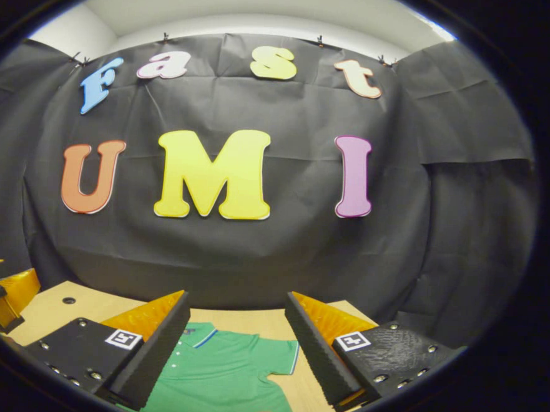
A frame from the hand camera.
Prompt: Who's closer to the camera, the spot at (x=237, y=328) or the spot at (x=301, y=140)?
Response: The spot at (x=237, y=328) is closer to the camera.

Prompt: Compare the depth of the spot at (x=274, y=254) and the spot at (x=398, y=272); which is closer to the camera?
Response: The nearer one is the spot at (x=274, y=254).

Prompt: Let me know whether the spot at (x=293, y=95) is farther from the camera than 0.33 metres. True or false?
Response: True

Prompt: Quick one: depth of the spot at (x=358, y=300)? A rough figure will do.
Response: Depth: 0.71 metres.

